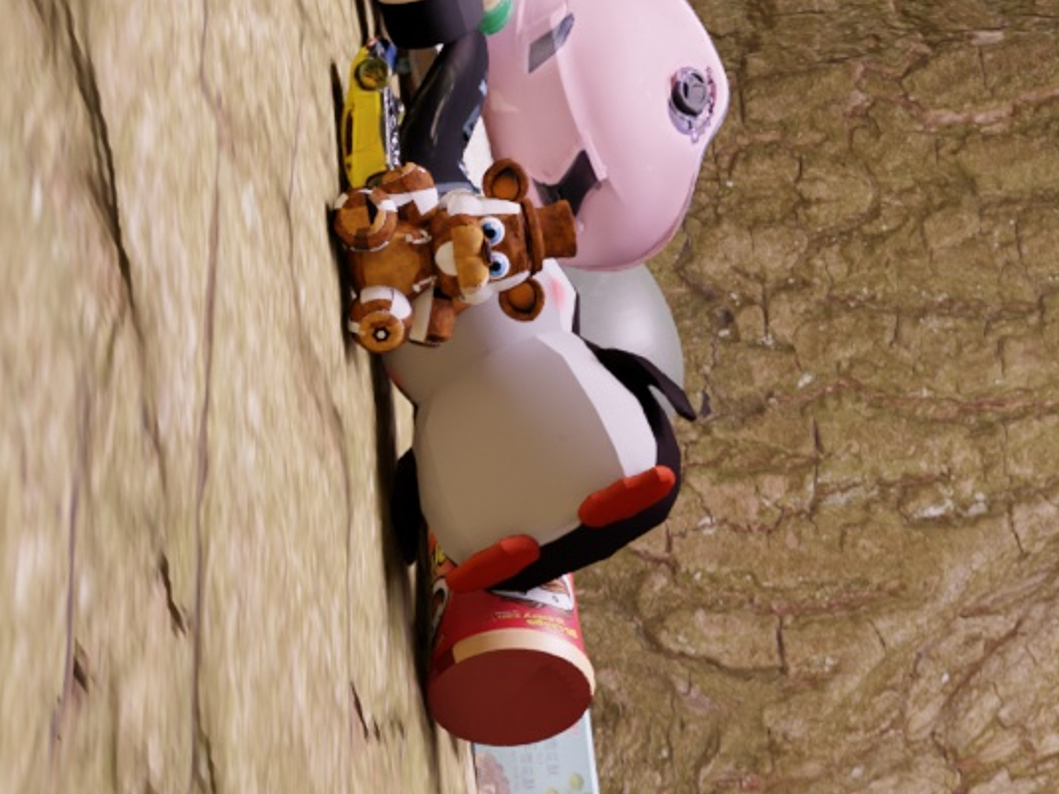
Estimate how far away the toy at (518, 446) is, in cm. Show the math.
Edge pixels: (554, 263), (554, 579)
True span ~ 16.1 cm
Span in the image = 579 - 263 = 316 px
Focal length ~ 1820 px
Distance from the camera = focal length * true span / span in the image = 1820 * 16.1 / 316 = 92.7 cm
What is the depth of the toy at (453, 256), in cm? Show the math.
Edge pixels: (333, 232), (577, 232)
True span ~ 11.3 cm
Span in the image = 577 - 333 = 244 px
Distance from the camera = focal length * true span / span in the image = 1820 * 11.3 / 244 = 84.3 cm
